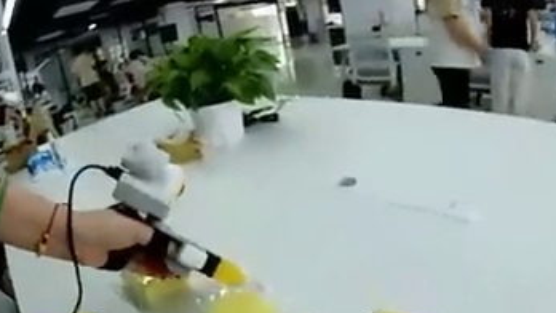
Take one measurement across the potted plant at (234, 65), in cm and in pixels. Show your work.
Physical size ≈ 28.8 cm
Opposite edges: (190, 109), (263, 37)
Size in pixels = √((263 − 190)² + (109 − 37)²) = 103 px
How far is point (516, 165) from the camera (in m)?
0.52
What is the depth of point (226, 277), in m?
0.38
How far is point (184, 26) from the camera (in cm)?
567.1
